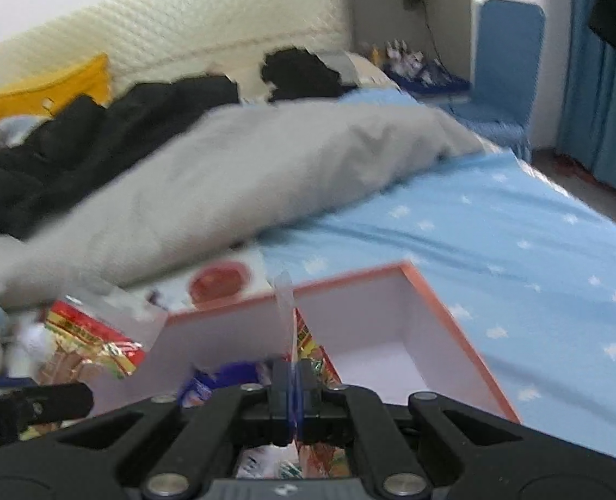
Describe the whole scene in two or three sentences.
A black gripper is in front of a white box with an orange-red rim, which holds a few colourful packets. Behind it is a bed with a light blue patterned sheet, a rumpled grey cover, dark clothing and a yellow cushion. A blue chair and a blue curtain can be seen at the back right.

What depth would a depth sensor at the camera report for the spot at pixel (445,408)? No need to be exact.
8 cm

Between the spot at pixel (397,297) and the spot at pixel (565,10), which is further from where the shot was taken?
the spot at pixel (565,10)

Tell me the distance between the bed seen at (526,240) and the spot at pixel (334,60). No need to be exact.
116 cm

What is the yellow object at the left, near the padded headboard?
It is a yellow cushion or pillow.

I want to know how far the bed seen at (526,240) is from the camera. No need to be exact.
60 cm

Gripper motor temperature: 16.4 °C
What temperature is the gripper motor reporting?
The gripper motor is reporting 16.4 °C.

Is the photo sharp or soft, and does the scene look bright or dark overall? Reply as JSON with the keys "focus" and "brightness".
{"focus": "soft", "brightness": "bright"}

